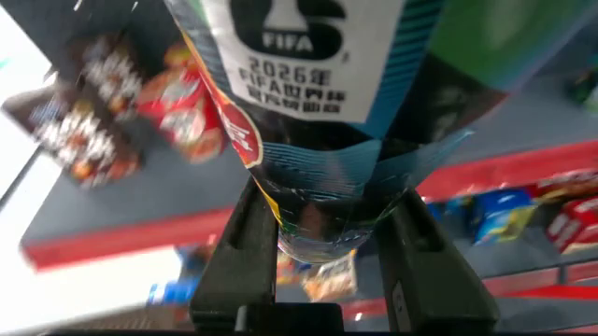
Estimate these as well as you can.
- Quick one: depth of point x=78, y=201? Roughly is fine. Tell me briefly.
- It's 41 centimeters away.
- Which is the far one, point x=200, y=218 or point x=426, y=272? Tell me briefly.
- I think point x=200, y=218.
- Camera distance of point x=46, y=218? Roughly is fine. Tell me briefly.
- Looks like 40 centimeters.
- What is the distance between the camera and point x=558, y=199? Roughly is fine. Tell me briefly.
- It's roughly 69 centimeters from the lens.
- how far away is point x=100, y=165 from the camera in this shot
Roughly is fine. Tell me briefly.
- The depth is 41 centimeters.
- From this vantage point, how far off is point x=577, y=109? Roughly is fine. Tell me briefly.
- The depth is 38 centimeters.
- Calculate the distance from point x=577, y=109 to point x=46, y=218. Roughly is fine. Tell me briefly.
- Around 70 centimeters.
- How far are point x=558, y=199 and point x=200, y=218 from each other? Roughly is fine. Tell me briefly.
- They're about 78 centimeters apart.
